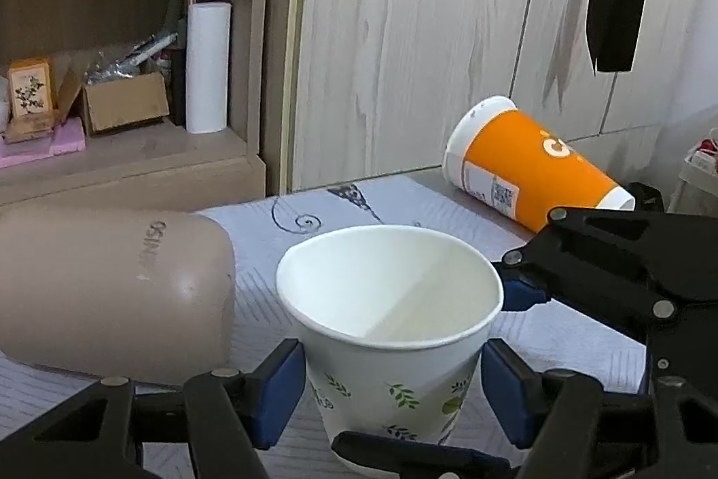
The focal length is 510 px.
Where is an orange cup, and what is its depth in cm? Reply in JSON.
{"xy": [501, 155], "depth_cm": 36.4}
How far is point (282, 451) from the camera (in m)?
0.193
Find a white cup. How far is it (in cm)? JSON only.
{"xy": [391, 309], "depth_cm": 17.3}
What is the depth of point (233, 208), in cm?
34.8
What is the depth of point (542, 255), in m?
0.184
